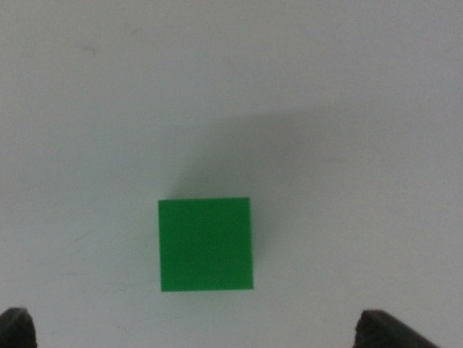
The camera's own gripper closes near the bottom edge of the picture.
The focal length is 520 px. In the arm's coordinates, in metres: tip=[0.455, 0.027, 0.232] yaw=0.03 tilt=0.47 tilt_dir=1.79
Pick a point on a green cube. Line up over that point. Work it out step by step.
Green cube: at (203, 244)
Going straight down, the gripper lands at: (208, 294)
Error right in the picture ≈ -0.001 m
Error up in the picture ≈ 0.029 m
Picture right, in the arm's axes = (cos(yaw), sin(yaw)) = (cos(0.03), sin(0.03)) = (1.000, 0.030)
Picture up, in the arm's axes = (-sin(yaw), cos(yaw)) = (-0.030, 1.000)
Move = error right * picture right + error up * picture up = -0.001 * (1.000, 0.030) + 0.029 * (-0.030, 1.000) = (-0.002, 0.029) m
New position = tip + move = (0.455, 0.027) + (-0.002, 0.029) = (0.453, 0.056) m
Length of the move = sqrt((-0.002)^2 + 0.029^2) = 0.029 m
Already lined up (within 0.02 m)? 0.029 >= 0.02, so no
